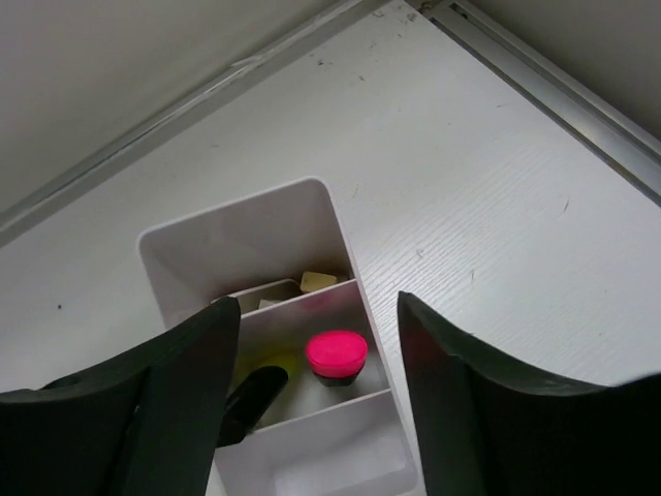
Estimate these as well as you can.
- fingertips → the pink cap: 4.8 centimeters
